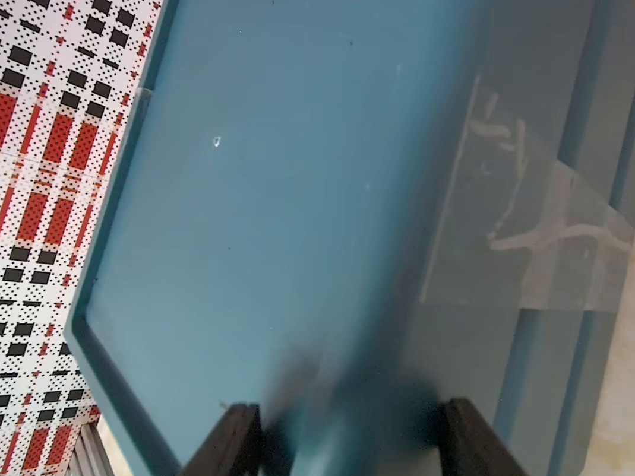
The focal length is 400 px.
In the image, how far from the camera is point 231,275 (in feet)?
0.41

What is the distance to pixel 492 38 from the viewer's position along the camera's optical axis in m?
0.08

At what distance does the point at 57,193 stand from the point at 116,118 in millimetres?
140

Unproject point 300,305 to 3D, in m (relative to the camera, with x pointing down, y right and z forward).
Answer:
(0.015, -0.004, 0.099)

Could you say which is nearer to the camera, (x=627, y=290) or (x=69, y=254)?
(x=627, y=290)

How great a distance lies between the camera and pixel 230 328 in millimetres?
120

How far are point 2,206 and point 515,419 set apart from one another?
71.5 centimetres

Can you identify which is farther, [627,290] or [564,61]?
[627,290]

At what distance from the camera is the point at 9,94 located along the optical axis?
0.57m

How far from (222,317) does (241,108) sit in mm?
66

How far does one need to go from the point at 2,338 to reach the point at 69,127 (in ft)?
1.05

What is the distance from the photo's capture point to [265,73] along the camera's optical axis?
13.2 cm

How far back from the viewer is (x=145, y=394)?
0.499 feet

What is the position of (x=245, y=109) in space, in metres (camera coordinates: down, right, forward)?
(-0.042, -0.024, 0.137)

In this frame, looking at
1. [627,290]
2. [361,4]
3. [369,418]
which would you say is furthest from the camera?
[627,290]

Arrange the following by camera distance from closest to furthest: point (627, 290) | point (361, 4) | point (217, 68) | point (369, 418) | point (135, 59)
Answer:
point (369, 418) → point (361, 4) → point (217, 68) → point (627, 290) → point (135, 59)

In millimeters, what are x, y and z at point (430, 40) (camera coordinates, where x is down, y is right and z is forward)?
(-40, 25, 82)

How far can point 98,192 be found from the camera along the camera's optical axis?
682mm

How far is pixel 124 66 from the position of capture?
0.65 metres

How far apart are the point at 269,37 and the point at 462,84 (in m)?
0.08

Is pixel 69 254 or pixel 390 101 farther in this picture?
pixel 69 254

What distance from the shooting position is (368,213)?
0.08m

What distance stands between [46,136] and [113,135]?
0.294 ft
